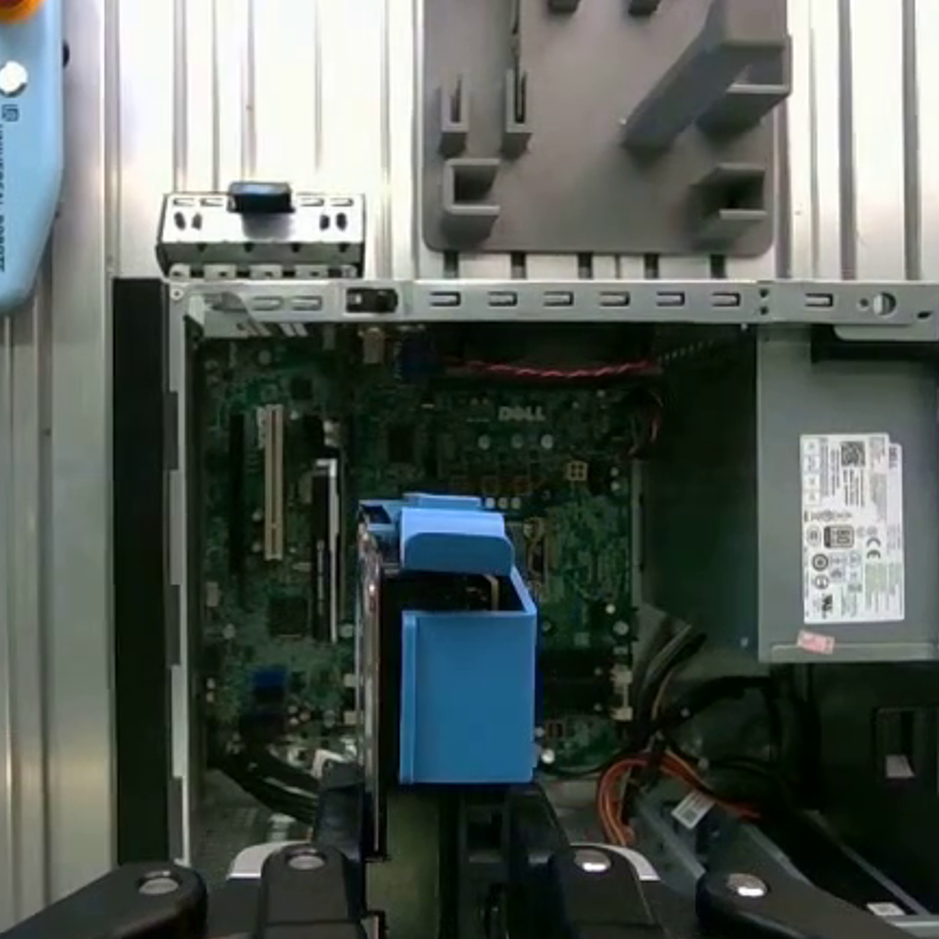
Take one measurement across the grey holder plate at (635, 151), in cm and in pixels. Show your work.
True size ≈ 20.0 cm
Edges: (424, 90), (787, 90)
Size in the image = 787 - 424 = 363 px
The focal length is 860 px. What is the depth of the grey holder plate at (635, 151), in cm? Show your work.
Distance = focal length · true size / size in the image = 860 · 20.0 / 363 = 47.4 cm
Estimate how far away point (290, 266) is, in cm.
37.6
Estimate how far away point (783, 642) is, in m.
0.350
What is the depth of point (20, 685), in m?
0.499
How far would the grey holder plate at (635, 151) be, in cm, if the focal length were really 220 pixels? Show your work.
Distance = focal length · true size / size in the image = 220 · 20.0 / 363 = 12.1 cm
